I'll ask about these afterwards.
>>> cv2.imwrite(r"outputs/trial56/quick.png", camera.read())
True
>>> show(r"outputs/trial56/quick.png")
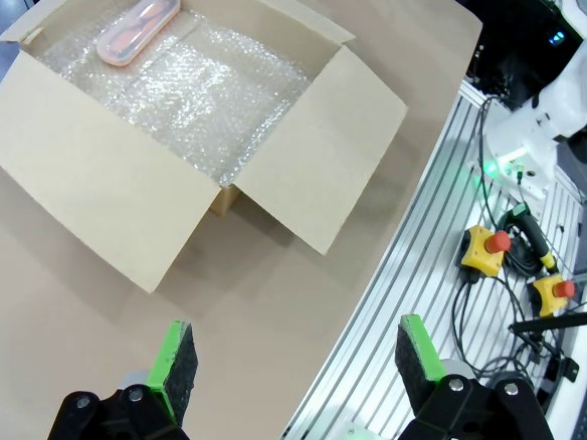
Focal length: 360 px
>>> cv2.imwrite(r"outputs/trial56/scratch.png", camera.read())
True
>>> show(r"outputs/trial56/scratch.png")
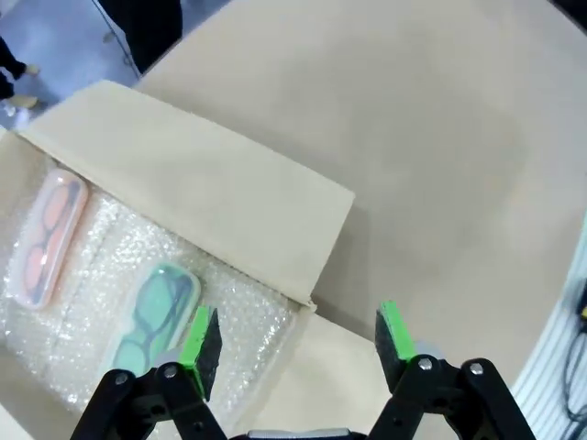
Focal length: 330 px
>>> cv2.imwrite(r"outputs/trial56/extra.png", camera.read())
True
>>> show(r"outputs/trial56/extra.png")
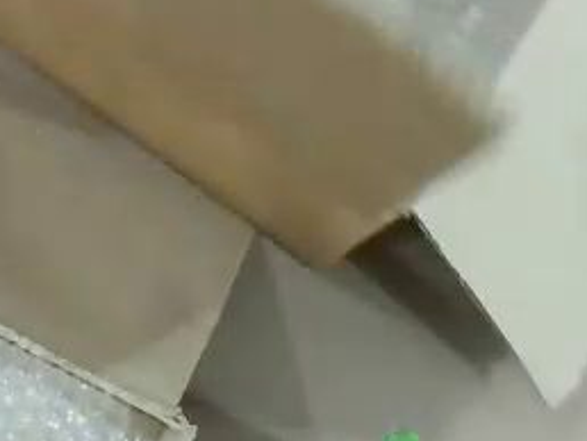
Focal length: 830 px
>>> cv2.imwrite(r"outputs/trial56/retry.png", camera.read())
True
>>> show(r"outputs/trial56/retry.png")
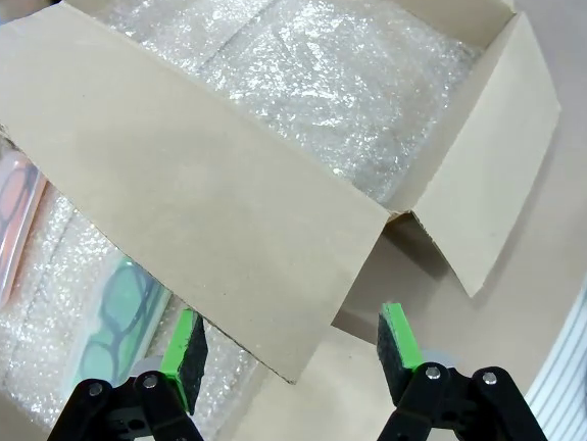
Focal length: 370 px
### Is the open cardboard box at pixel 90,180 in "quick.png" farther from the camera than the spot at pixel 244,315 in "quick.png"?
no

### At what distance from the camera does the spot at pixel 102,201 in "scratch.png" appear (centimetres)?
Estimated at 33.7 cm.

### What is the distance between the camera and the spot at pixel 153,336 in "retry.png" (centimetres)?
Estimated at 30.8 cm.

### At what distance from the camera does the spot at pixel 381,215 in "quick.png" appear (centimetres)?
About 49.3 cm.

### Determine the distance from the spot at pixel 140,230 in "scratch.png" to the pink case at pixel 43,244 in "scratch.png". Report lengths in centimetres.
Looks like 12.1 cm.

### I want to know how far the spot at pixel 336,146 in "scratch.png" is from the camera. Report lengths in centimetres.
Its depth is about 35.0 cm.

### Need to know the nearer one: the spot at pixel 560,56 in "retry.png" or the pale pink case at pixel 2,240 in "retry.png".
the pale pink case at pixel 2,240 in "retry.png"

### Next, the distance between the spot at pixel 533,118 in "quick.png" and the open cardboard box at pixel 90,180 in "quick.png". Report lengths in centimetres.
Approximately 79.1 cm.

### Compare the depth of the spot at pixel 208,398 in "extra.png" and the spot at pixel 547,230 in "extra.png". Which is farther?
The spot at pixel 208,398 in "extra.png" sits farther back.

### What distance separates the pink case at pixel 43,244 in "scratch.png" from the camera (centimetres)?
Somewhere near 29.8 cm.

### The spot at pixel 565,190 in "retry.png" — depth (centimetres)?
34.1 cm or so.

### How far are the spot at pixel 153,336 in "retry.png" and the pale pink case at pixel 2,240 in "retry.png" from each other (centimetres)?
It's about 18.6 cm.

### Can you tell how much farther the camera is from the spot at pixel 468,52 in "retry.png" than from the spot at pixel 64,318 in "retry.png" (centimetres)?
My estimate is 5.0 cm.

